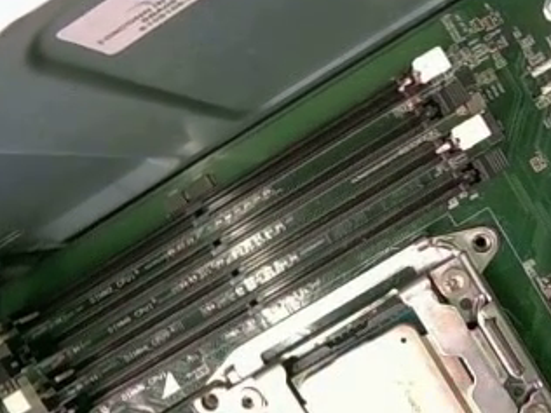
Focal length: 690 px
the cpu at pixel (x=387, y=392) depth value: 19.4cm.
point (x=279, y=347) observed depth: 20.5cm.
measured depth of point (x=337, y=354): 19.8cm.
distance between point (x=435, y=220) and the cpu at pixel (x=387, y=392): 5.1cm.
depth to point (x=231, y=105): 17.5cm.
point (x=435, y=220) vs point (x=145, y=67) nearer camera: Point (x=145, y=67).
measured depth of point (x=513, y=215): 19.0cm.
